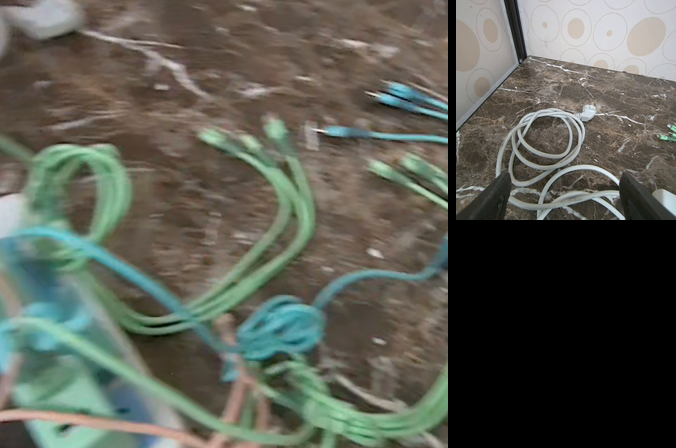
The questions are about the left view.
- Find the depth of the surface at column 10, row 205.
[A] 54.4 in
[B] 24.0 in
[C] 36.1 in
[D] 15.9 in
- D
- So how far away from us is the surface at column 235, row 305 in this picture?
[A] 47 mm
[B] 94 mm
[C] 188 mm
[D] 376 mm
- D
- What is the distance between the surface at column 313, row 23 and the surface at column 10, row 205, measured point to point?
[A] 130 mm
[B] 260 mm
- B
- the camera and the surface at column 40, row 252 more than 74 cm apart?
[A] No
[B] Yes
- A
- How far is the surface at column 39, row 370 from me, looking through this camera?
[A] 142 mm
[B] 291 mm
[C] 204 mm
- B
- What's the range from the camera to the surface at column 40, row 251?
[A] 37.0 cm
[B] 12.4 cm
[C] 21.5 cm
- A
